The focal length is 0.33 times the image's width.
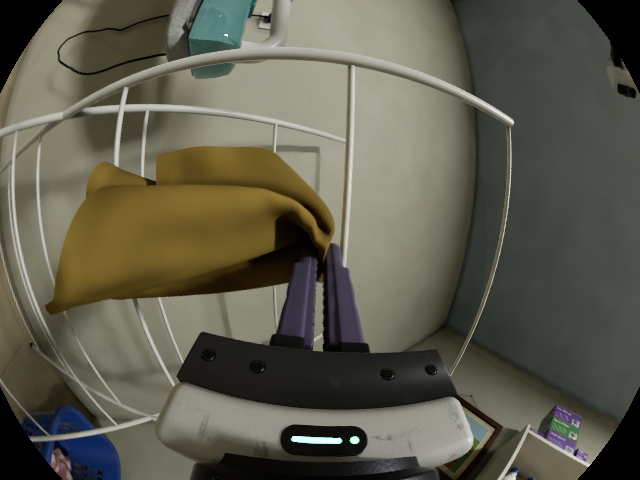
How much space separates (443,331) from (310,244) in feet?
5.55

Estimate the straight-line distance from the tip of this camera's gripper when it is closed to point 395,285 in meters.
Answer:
0.88

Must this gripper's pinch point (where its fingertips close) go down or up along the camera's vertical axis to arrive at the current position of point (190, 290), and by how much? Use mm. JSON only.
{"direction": "down", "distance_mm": 32}

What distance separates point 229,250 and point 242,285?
4.9cm

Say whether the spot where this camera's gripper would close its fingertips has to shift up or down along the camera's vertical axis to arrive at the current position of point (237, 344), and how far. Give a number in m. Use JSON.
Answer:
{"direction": "down", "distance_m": 0.022}

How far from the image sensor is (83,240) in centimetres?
6.0

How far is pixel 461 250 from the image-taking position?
1.23 meters

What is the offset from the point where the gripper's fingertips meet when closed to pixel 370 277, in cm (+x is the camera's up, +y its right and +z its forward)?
(-14.5, 20.7, 67.7)

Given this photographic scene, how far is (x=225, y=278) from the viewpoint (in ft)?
0.50

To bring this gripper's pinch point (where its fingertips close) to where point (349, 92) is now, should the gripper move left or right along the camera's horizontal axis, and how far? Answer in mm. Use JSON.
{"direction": "right", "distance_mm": 26}

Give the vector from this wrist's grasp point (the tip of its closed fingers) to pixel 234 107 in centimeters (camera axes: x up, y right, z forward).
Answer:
(36.7, -23.1, 29.5)

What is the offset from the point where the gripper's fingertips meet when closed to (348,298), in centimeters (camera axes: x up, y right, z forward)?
(-1.9, 1.4, -6.7)

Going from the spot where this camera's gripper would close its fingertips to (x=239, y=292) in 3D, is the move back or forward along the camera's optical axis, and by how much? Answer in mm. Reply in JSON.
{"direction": "forward", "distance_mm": 435}

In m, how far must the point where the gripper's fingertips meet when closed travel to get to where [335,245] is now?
0.01

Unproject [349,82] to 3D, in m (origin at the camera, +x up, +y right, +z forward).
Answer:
(0.145, 0.027, 0.157)

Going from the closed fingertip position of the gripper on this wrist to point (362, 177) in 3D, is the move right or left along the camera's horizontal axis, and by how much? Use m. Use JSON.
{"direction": "right", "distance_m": 0.147}

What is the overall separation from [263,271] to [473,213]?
1524mm

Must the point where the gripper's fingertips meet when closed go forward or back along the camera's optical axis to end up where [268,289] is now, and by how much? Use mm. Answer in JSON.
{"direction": "forward", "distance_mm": 479}

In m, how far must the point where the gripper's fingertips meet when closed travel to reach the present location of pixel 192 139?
0.51

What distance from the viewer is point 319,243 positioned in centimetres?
13.3
